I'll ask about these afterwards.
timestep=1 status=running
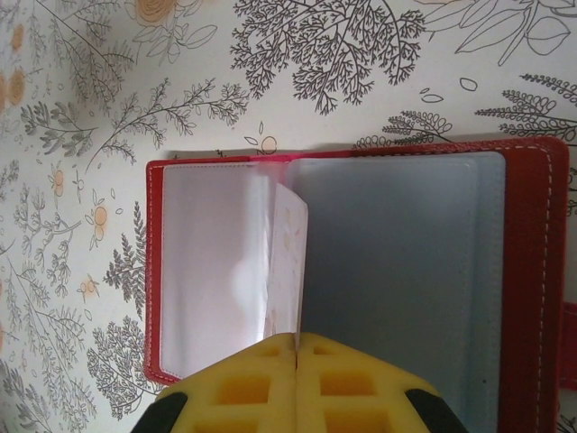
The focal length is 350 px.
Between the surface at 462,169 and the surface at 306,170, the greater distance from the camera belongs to the surface at 306,170.
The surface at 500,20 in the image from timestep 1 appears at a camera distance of 97 millimetres.
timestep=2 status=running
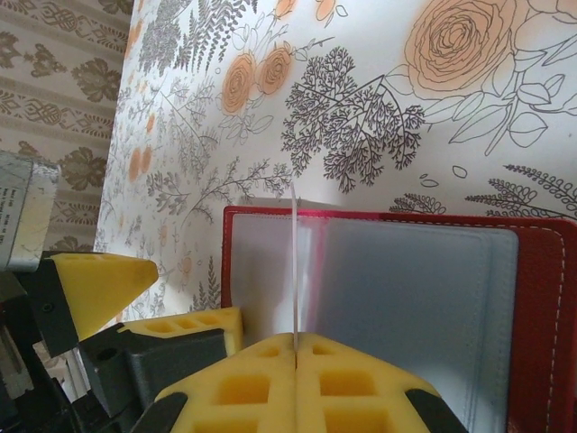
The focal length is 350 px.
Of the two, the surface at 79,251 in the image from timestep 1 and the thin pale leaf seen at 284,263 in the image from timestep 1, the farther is the surface at 79,251 in the image from timestep 1.
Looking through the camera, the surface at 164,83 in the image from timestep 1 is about 176 millimetres away.
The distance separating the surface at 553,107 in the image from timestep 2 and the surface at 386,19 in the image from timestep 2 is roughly 76 millimetres.
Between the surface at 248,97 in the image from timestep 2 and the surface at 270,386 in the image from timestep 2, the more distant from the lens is the surface at 248,97 in the image from timestep 2.
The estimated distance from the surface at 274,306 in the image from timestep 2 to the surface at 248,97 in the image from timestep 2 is 129 millimetres.
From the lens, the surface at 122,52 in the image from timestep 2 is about 567 millimetres away.
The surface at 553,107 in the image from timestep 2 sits 92 millimetres from the camera.
